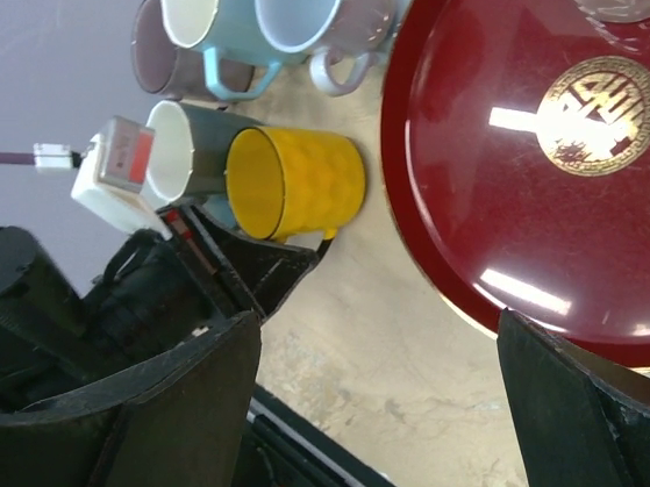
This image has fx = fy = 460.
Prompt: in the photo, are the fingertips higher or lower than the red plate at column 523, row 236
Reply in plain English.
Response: The fingertips are lower in the photo.

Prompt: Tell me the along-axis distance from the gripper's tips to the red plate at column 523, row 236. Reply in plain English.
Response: Counting only the direction the gripper points, the red plate at column 523, row 236 is ahead of the jaw tips by 134 mm.

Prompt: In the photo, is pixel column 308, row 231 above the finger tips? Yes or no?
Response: Yes.

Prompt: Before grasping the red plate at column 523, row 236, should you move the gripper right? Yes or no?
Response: yes

